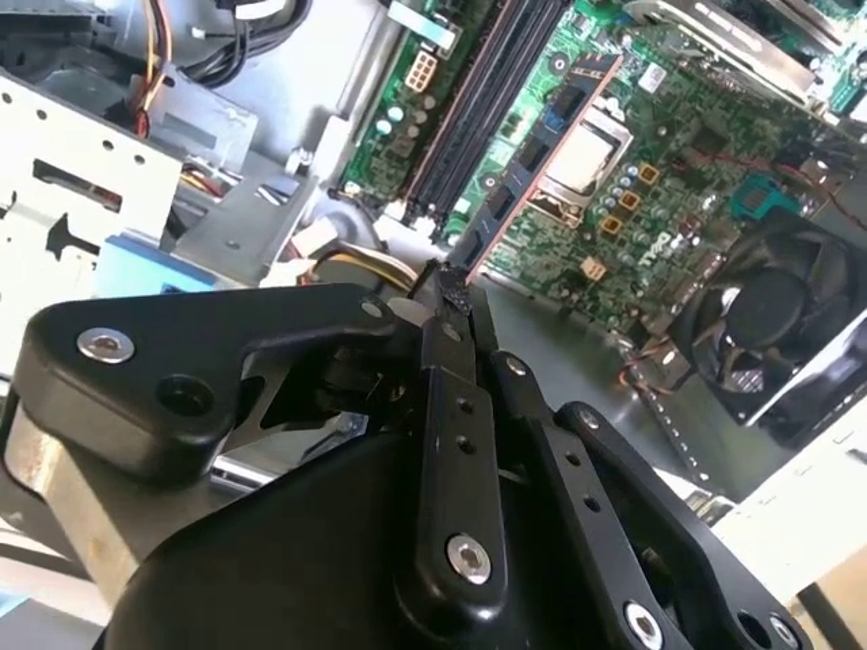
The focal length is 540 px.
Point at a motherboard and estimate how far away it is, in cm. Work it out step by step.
Pixel: (687, 145)
Endpoints: (350, 166), (846, 166)
Size in pixels = 846 - 350 = 496 px
Physical size ≈ 28.5 cm
Distance from the camera = focal length * physical size / size in pixels = 540 * 28.5 / 496 = 31.0 cm
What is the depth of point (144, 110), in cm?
25.3
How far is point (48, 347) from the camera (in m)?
0.065
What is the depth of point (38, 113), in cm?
16.9
